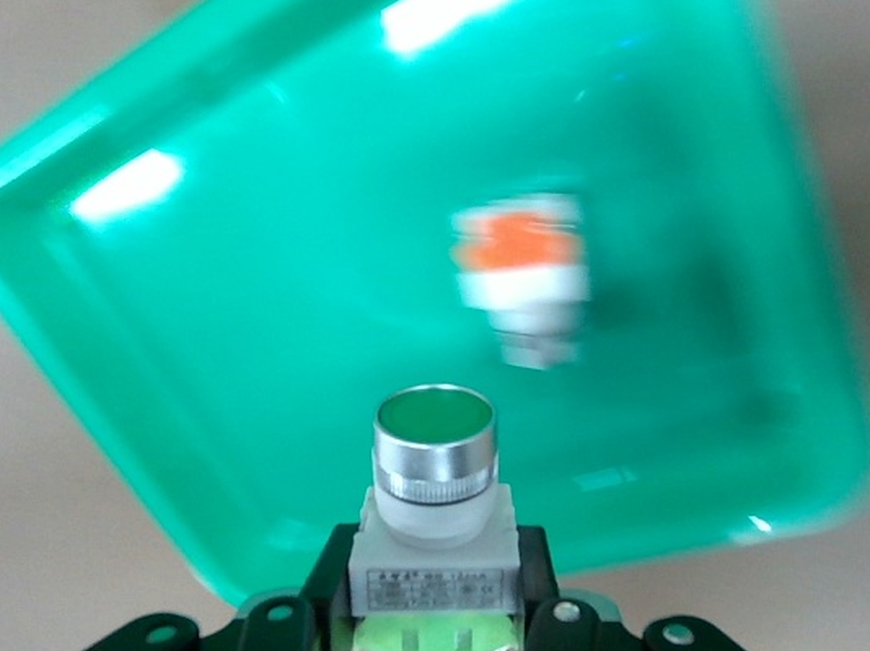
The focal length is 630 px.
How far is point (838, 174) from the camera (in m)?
0.213
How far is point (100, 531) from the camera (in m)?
0.399
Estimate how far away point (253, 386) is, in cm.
31.2
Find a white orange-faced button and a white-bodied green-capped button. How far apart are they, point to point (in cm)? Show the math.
White orange-faced button: at (518, 261), depth: about 23.1 cm
White-bodied green-capped button: at (432, 485), depth: about 12.8 cm
Difference in the image plane: about 6.1 cm
Depth difference = 23.1 - 12.8 = 10.3 cm
Distance = sqrt(difference in the image plane^2 + depth difference^2) = sqrt(6.1^2 + 10.3^2) = 12.0 cm
